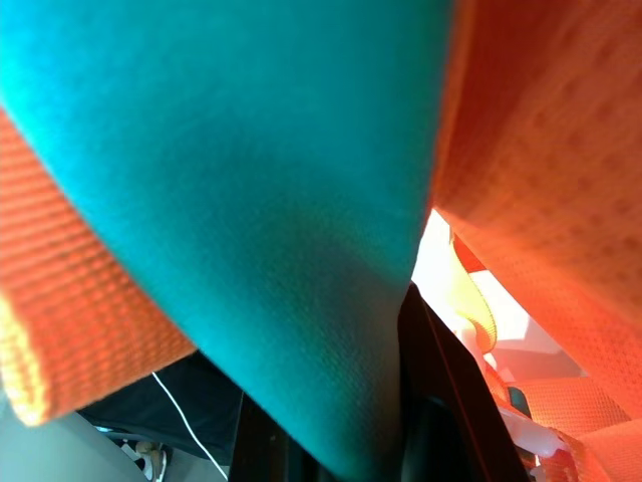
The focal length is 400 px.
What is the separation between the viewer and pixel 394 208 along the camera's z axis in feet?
0.202

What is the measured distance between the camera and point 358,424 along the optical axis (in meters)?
0.058

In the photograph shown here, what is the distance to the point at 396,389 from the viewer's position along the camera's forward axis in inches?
2.46

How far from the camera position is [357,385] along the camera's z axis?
57 mm

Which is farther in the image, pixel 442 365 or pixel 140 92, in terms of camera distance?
pixel 442 365

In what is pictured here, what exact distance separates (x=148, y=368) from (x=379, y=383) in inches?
1.43

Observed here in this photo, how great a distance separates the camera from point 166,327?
0.202 ft

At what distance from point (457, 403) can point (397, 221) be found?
2.9cm

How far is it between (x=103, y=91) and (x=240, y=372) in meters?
0.039

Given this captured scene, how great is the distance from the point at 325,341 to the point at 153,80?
0.039 metres

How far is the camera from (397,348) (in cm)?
6.4

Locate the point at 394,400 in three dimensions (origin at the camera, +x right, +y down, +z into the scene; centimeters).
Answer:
(1.2, 2.5, 6.2)

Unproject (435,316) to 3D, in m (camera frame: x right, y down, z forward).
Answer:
(0.023, 0.014, 0.075)

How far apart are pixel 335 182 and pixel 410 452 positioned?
0.044 m

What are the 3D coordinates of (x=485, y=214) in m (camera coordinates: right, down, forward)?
(0.036, -0.006, 0.084)

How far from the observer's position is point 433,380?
6.2cm

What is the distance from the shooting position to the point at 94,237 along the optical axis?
5.5cm

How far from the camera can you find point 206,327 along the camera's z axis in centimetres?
5.4
